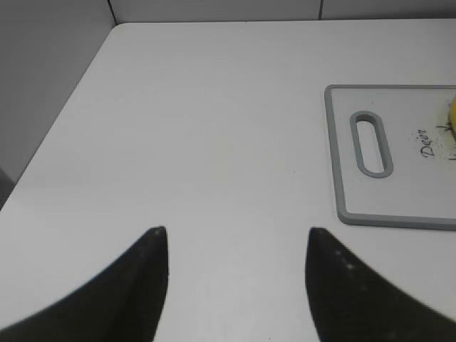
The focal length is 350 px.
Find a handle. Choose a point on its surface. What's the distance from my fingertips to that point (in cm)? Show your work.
Where the fingertips would meet: at (236, 254), depth ~ 12.0 cm
Handle: at (363, 115), depth ~ 47.4 cm
Forward = object depth - fingertip depth = 47.4 - 12.0 = 35.4 cm
Right of the fingertips ~ 17.8 cm
Down from the fingertips ~ -9.2 cm
Distance = sqrt(forward**2 + right**2 + down**2) = sqrt(35.4**2 + 17.8**2 + (-9.2)**2) = 40.7 cm
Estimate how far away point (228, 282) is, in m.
0.35
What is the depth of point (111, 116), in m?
0.52
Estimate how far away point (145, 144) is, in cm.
47.8
